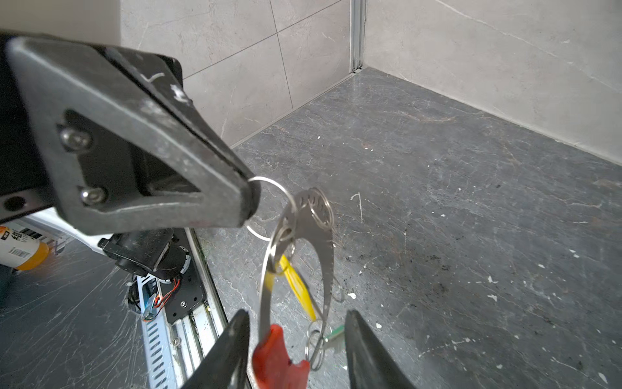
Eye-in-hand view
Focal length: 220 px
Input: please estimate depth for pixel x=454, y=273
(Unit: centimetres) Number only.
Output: 34.2
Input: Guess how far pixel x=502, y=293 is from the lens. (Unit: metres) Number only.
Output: 0.316
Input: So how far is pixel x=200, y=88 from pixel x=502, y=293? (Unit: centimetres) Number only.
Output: 73.1
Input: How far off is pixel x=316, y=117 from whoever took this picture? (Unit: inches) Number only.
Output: 25.4
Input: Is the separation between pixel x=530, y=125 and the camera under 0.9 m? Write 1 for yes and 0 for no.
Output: 1
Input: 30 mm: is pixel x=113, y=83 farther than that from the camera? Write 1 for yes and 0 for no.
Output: 1
